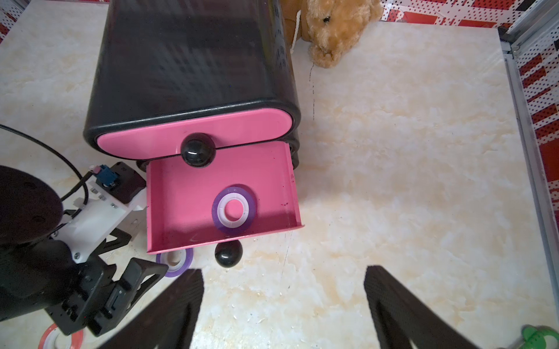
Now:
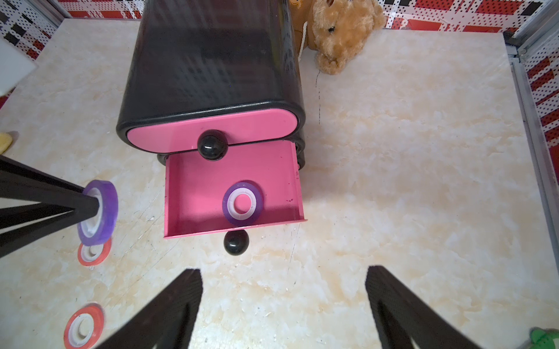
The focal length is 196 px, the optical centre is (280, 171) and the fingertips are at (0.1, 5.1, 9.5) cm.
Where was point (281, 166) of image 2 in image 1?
[274, 168]
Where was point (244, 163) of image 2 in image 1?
[234, 166]
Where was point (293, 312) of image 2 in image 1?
[287, 317]
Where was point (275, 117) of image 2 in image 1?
[267, 117]
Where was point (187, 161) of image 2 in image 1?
[170, 166]
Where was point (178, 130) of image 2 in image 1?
[157, 134]
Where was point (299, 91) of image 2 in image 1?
[293, 88]
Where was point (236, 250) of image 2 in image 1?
[229, 262]
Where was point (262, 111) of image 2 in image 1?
[253, 111]
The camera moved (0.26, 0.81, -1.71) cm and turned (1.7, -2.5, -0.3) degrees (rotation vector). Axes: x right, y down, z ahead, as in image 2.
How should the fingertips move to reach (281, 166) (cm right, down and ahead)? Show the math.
Same point in image 1: (274, 168)
Lens distortion: small
With the camera's turn undone = (274, 168) rotated by (-1.7, 2.5, 0.3) degrees = (283, 174)
Parallax in y = 174 - 166 = 8 px, too small to triangulate
Depth by eye: about 27.6 cm
Right of the camera = (x - centre x) * depth / focal length = (281 - 280) * 27.6 / 196 = 0.1 cm
Down from the camera = (y - centre y) * depth / focal length = (166 - 171) * 27.6 / 196 = -0.7 cm
Offset = (right, down, depth) - fingertips = (0.1, -0.7, 27.6) - (0.1, 5.1, 9.5) = (0.0, -5.8, 18.1) cm
Would the fingertips close on that exact spot? no
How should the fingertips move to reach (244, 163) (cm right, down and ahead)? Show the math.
Same point in image 1: (234, 166)
Lens distortion: small
With the camera's turn undone = (234, 166) rotated by (-1.7, 2.5, 0.3) degrees = (243, 172)
Parallax in y = 172 - 163 = 9 px, too small to triangulate
Depth by eye: about 28.1 cm
Right of the camera = (x - centre x) * depth / focal length = (244 - 280) * 28.1 / 196 = -5.2 cm
Down from the camera = (y - centre y) * depth / focal length = (163 - 171) * 28.1 / 196 = -1.1 cm
Offset = (right, down, depth) - fingertips = (-5.2, -1.1, 28.1) - (0.1, 5.1, 9.5) = (-5.3, -6.2, 18.6) cm
Would the fingertips close on that exact spot? no
